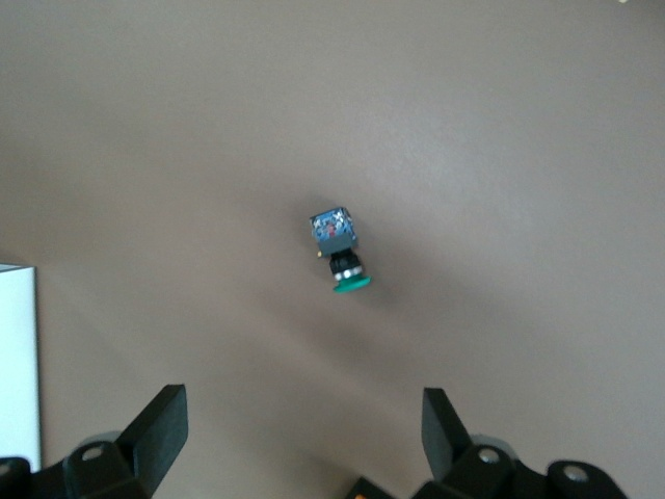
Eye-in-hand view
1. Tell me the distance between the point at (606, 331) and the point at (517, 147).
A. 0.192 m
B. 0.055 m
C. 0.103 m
A
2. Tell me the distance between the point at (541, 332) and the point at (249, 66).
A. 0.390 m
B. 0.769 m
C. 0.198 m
A
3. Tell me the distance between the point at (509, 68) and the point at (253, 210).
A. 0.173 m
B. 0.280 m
B
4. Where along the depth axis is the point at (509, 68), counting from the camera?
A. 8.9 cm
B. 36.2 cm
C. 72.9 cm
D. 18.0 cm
B
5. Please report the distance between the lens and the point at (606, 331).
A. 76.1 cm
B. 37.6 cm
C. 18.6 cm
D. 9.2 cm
B
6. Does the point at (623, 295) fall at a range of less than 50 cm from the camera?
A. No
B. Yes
B
